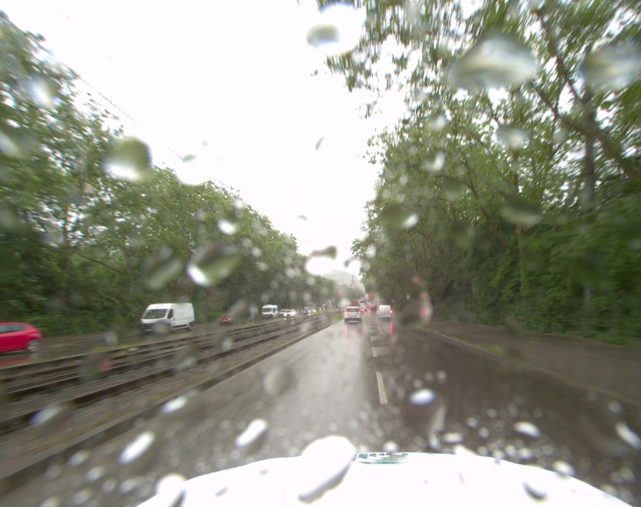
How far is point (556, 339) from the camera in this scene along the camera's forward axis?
12.9 metres

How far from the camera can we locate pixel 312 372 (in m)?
8.97

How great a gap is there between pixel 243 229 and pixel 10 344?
35224mm

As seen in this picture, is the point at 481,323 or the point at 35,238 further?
the point at 35,238

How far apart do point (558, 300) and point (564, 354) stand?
6.73 metres

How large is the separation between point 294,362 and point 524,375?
6.11 m

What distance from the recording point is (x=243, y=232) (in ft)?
173

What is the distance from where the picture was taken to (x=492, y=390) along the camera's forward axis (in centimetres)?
634

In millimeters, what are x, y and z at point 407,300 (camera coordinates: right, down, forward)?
(17083, 8915, 71886)

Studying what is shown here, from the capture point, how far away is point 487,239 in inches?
892

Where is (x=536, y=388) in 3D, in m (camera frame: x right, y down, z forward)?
(4.01, 2.43, 6.42)

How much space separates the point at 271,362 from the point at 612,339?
34.8ft

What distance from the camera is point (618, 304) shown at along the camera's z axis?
11011mm

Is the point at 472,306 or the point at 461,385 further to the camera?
the point at 472,306

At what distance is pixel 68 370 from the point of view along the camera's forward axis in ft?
34.4

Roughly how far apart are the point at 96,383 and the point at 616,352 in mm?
12540

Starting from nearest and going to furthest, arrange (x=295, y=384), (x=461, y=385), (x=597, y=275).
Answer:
(x=461, y=385) → (x=295, y=384) → (x=597, y=275)

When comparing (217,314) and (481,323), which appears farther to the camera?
(217,314)

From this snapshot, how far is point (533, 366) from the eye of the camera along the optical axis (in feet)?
26.4

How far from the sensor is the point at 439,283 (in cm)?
3732

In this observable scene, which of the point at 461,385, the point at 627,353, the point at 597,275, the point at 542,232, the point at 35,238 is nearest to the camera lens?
the point at 461,385

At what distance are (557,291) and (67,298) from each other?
34.4m

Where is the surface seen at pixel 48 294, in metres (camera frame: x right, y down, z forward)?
(-18.16, 2.96, 28.85)
